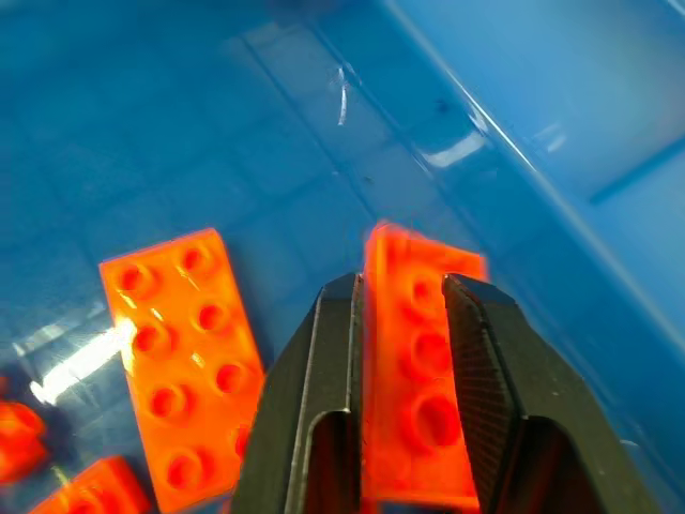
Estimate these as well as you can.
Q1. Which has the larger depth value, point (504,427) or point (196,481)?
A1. point (196,481)

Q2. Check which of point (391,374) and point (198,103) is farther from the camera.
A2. point (198,103)

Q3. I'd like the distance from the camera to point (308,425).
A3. 58 mm

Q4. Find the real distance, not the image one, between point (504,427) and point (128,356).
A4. 84 mm

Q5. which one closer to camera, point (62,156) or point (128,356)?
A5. point (128,356)

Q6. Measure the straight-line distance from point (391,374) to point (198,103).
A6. 107 mm

